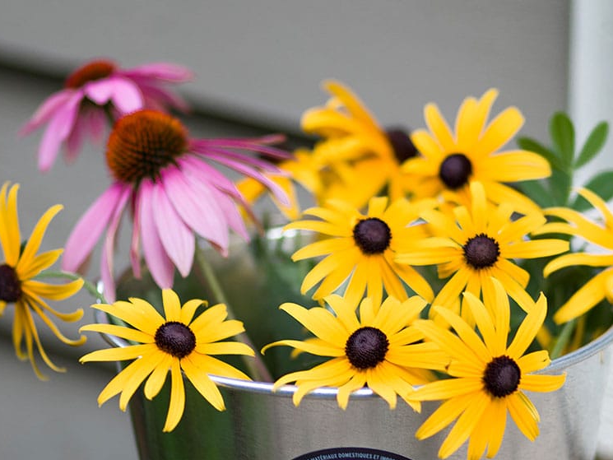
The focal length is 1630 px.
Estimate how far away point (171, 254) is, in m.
0.629
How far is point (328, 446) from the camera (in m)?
0.603
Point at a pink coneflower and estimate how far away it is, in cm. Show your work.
Pixel: (168, 196)
Edges: (62, 260), (275, 135)
Apparent size = √((275 − 62)² + (260 − 135)²) = 247 px
Real size ≈ 9.7 cm
Distance = focal length × real size ÷ apparent size = 1630 × 9.7 ÷ 247 = 64.0 cm
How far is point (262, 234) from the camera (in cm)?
72.7
